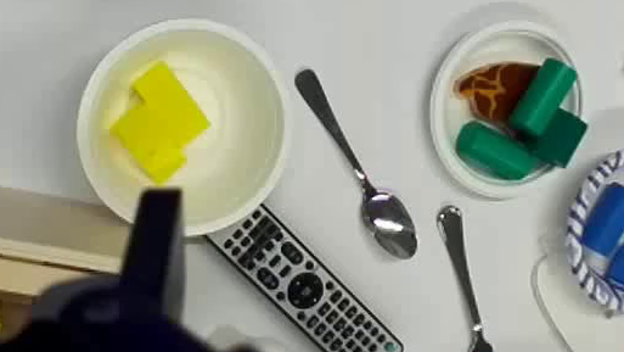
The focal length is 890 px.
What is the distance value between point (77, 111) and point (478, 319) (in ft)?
1.27

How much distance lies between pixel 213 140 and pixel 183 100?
44 millimetres

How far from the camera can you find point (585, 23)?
0.78m

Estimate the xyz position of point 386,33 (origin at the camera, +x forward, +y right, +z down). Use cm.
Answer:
(71.8, 5.9, -11.5)

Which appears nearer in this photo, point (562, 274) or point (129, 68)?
point (129, 68)

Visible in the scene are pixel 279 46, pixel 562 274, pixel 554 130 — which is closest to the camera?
pixel 279 46

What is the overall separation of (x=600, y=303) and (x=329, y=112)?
1.004ft

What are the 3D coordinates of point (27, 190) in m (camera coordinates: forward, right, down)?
(0.643, -0.209, 0.011)

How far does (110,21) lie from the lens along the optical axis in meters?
0.64

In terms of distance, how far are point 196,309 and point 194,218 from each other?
0.323ft

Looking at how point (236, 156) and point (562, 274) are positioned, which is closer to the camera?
point (236, 156)

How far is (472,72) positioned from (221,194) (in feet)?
0.79

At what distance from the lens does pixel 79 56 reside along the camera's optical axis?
2.106 feet

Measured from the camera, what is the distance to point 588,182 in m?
0.79

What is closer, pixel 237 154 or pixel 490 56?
pixel 237 154

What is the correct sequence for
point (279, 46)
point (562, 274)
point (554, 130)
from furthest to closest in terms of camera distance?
point (562, 274) → point (554, 130) → point (279, 46)

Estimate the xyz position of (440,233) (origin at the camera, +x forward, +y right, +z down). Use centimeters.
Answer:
(76.9, 10.8, 4.8)

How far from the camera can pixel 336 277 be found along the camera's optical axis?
2.380 feet

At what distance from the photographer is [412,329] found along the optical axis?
2.554 feet

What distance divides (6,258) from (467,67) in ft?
1.35

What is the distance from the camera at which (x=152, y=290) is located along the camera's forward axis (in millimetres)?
124

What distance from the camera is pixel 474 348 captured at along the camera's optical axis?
79.9 cm

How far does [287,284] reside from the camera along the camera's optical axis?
2.329ft
